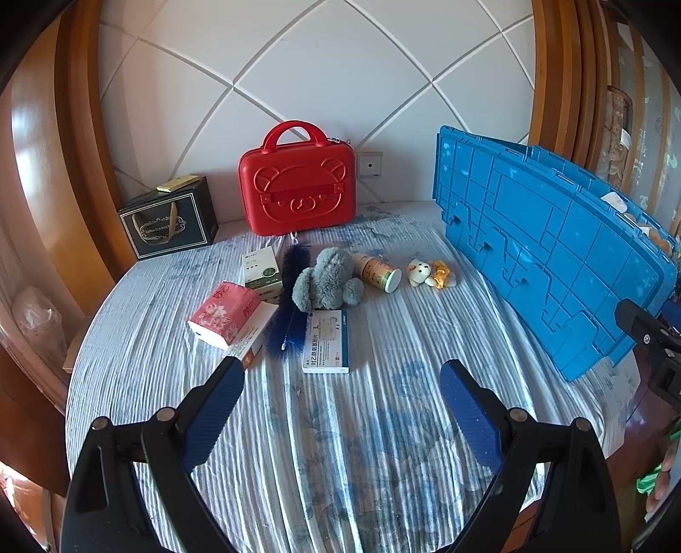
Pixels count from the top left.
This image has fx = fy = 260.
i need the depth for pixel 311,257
Depth: 61.1 centimeters.
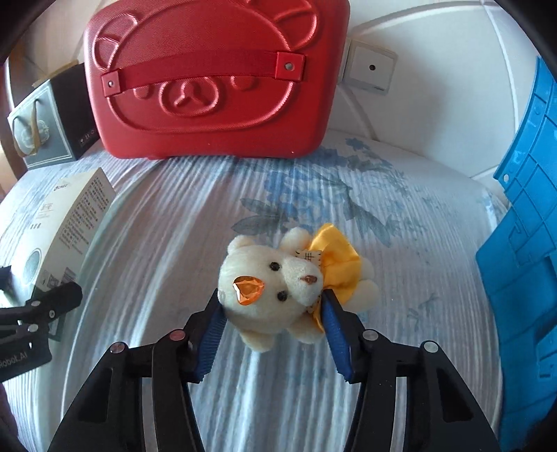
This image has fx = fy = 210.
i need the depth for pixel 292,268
Depth: 10.1 centimeters.
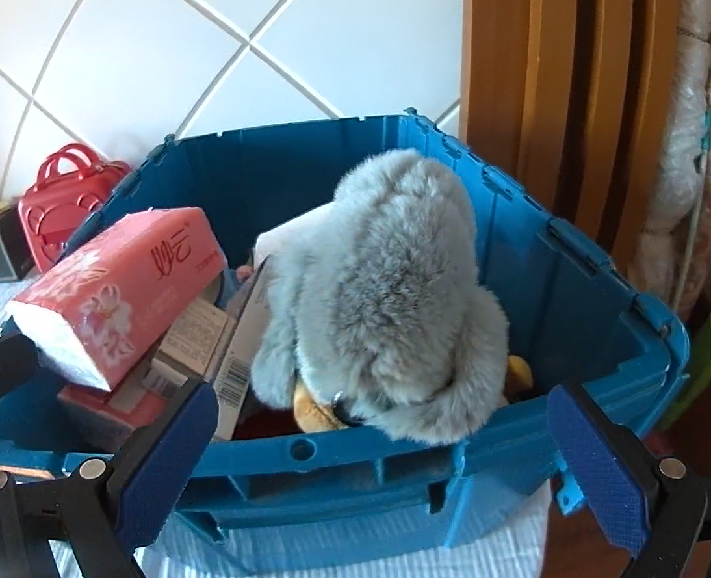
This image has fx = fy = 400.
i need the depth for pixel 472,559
Depth: 33.2 centimeters.
